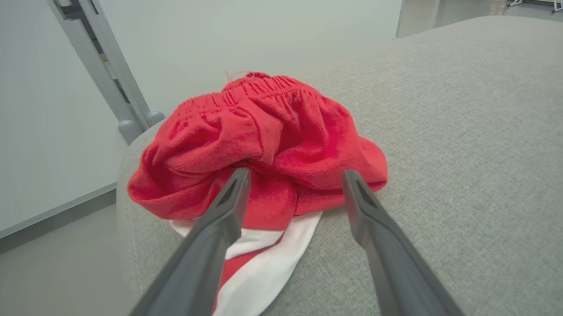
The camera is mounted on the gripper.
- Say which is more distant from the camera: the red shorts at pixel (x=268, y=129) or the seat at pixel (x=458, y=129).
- the seat
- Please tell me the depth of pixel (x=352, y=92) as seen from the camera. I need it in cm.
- approximately 30.7 centimetres
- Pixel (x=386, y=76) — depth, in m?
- approximately 0.334 metres
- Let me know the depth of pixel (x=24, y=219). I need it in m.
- approximately 0.582 metres
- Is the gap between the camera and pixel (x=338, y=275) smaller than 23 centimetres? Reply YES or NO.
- YES
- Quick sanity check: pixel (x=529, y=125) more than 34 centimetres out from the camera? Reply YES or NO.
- NO
